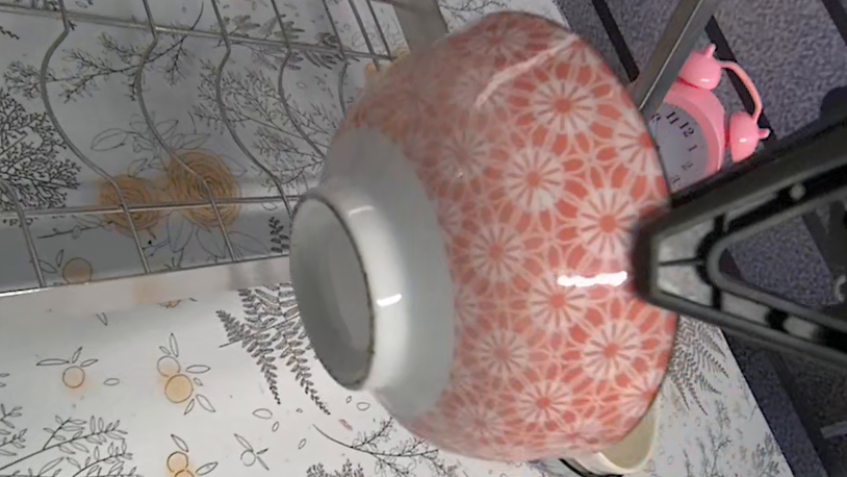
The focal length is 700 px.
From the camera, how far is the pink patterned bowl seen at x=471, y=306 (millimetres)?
147 mm

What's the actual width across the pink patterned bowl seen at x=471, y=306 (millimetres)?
84 mm

